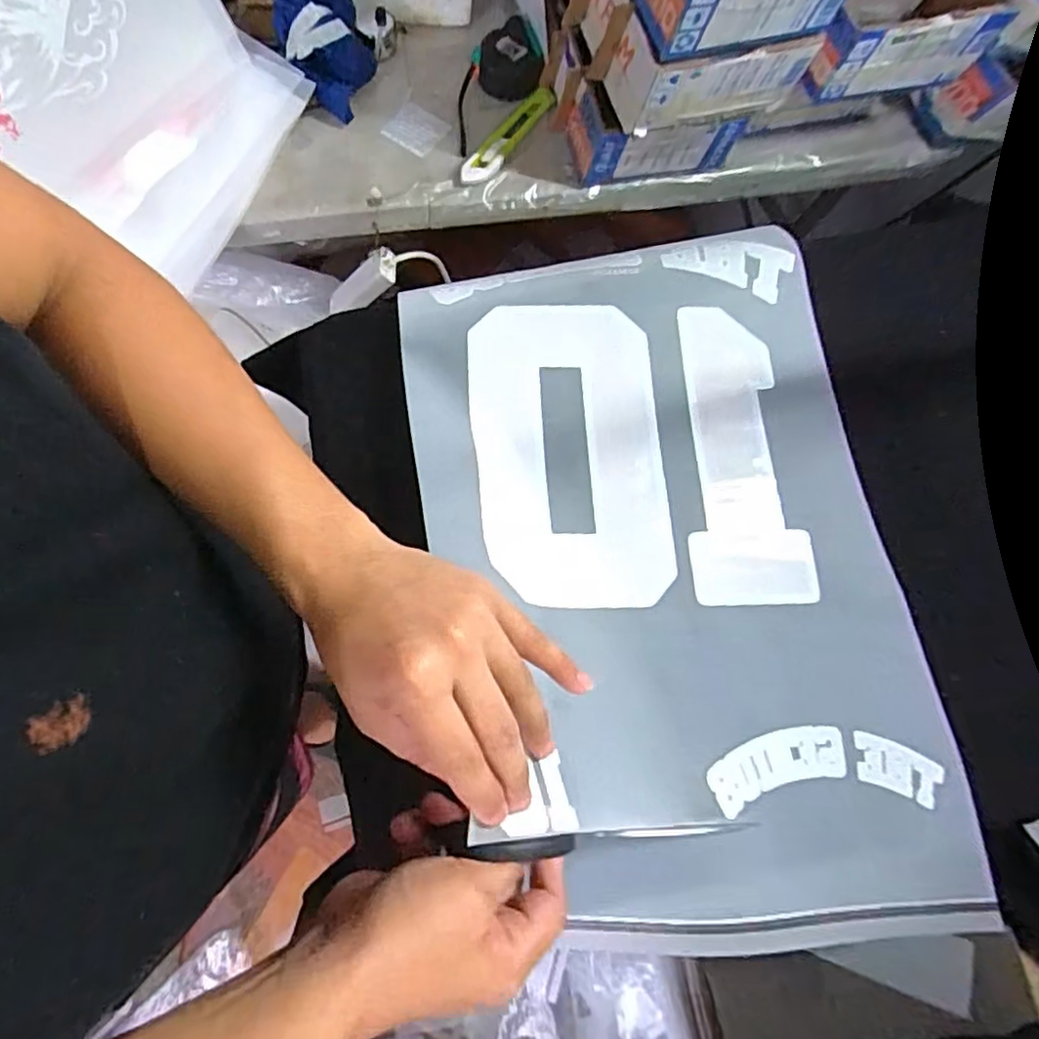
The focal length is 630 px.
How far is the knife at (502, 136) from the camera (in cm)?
67.8
